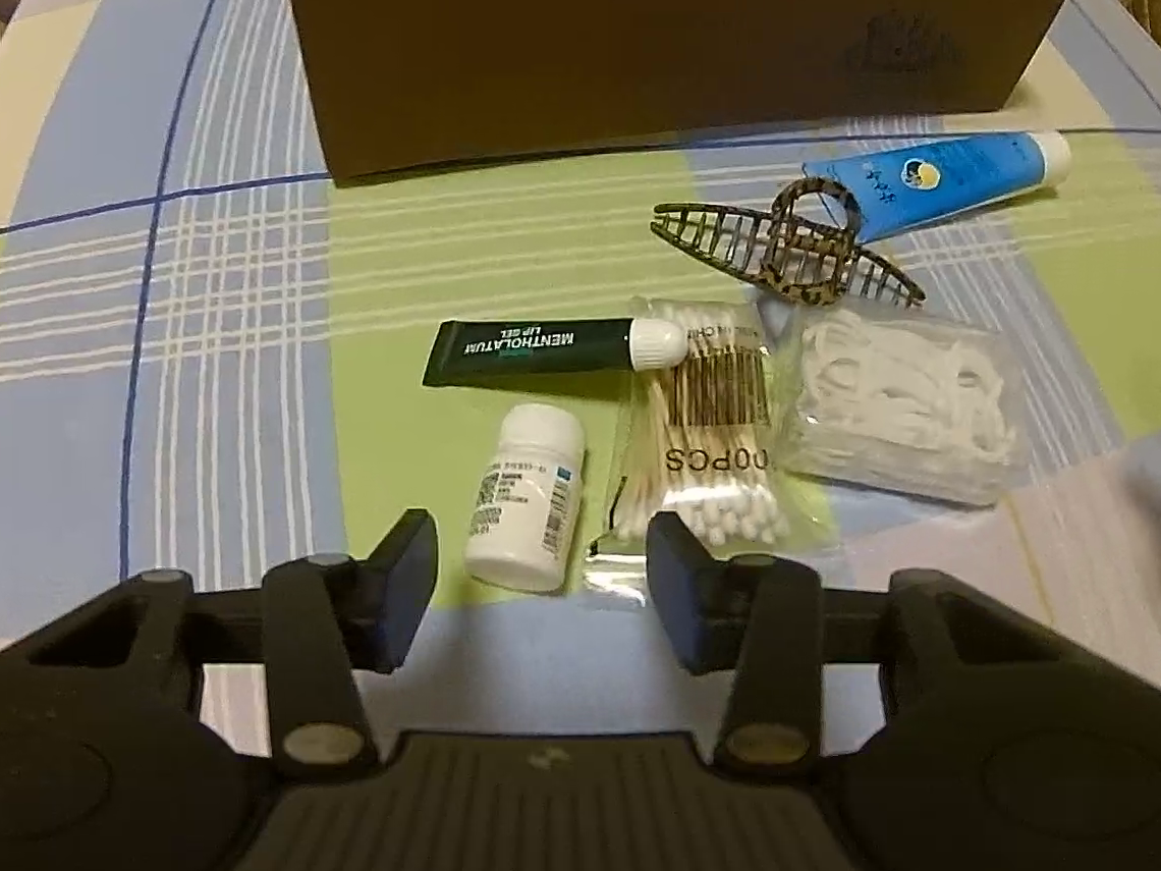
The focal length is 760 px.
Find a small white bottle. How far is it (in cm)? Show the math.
Position in the image: (530, 492)
Endpoints: (510, 588), (546, 404)
Size in the image = √((546 - 510)² + (588 - 404)²) = 187 px
True size ≈ 5.2 cm
Depth = focal length · true size / size in the image = 760 · 5.2 / 187 = 21.1 cm
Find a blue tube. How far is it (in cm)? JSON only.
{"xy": [908, 188], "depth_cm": 29.7}
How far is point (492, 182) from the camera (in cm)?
29.3
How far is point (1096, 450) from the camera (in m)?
0.240
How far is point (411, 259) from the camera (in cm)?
27.1
